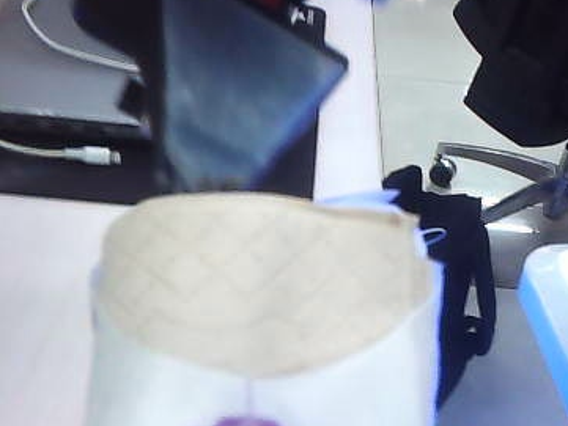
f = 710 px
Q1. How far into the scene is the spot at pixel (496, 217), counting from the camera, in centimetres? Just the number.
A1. 153

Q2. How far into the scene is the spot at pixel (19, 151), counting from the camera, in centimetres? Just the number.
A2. 47

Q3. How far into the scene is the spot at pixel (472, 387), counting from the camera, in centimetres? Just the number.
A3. 125

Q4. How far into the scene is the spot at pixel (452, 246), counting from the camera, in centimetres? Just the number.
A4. 106

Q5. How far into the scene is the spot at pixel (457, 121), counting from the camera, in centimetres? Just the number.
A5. 188

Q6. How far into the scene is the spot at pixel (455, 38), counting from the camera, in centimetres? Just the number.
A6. 227

